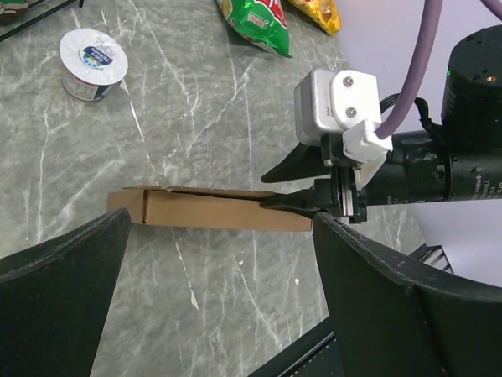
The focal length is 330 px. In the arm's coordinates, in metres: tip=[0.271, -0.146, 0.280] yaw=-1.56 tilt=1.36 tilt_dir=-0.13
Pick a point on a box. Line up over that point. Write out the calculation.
Box: pixel (175, 206)
Where the gripper would land: (92, 280)
Offset right in the image ≈ 0.033 m
Offset up in the image ≈ 0.051 m
Image right, in the arm's axes = (cos(yaw), sin(yaw)) = (cos(-1.56), sin(-1.56)) = (0.011, -1.000)
Image up, in the arm's axes = (-sin(yaw), cos(yaw)) = (1.000, 0.011)
Move = offset right * image right + offset up * image up = 0.033 * (0.011, -1.000) + 0.051 * (1.000, 0.011) = (0.051, -0.032) m
Target = tip + move = (0.271, -0.146) + (0.051, -0.032) = (0.322, -0.178) m
Distance to move = sqrt(0.051^2 + (-0.032)^2) = 0.060 m
Lined up to begin with (within 0.02 m)? 0.060 >= 0.02, so no
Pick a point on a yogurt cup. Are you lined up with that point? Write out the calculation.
Yogurt cup: pixel (95, 60)
Where the gripper would land: (92, 280)
Offset right in the image ≈ -0.055 m
Offset up in the image ≈ 0.228 m
Image right, in the arm's axes = (cos(yaw), sin(yaw)) = (cos(-1.56), sin(-1.56)) = (0.011, -1.000)
Image up, in the arm's axes = (-sin(yaw), cos(yaw)) = (1.000, 0.011)
Move = offset right * image right + offset up * image up = -0.055 * (0.011, -1.000) + 0.228 * (1.000, 0.011) = (0.227, 0.058) m
Target = tip + move = (0.271, -0.146) + (0.227, 0.058) = (0.498, -0.088) m
Distance to move = sqrt(0.227^2 + 0.058^2) = 0.234 m
Lined up (within 0.02 m)? 0.234 >= 0.02, so no
